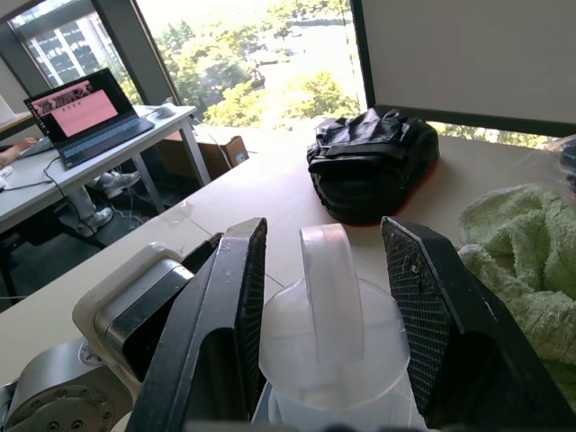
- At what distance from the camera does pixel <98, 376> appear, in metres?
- 0.188 metres
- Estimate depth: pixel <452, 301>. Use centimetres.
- 6.4 centimetres
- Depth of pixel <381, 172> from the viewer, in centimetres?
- 46.0 centimetres
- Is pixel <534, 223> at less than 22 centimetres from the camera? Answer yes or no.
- no
